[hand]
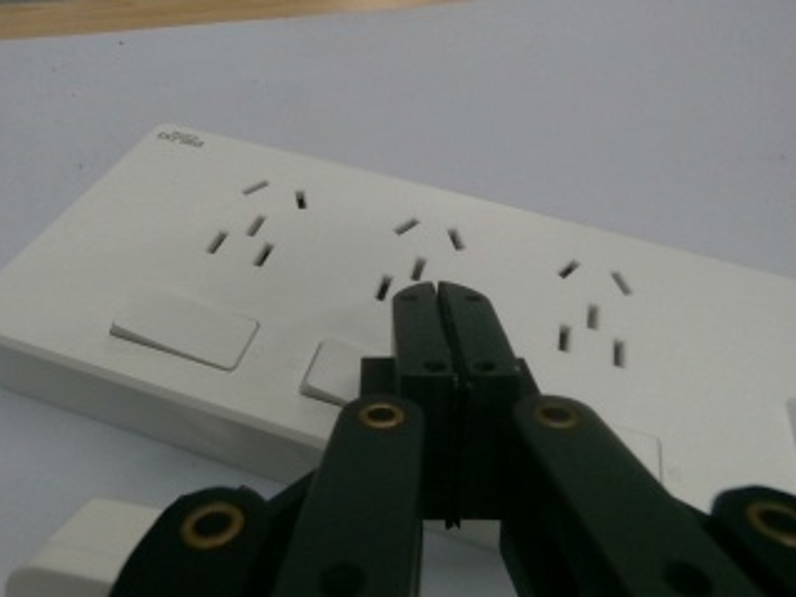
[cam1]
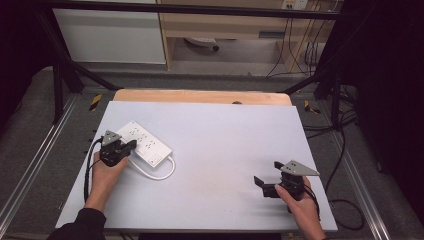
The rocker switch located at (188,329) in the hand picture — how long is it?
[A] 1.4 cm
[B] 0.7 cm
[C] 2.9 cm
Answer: C
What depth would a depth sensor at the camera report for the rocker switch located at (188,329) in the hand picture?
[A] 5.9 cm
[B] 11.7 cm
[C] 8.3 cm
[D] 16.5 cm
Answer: B
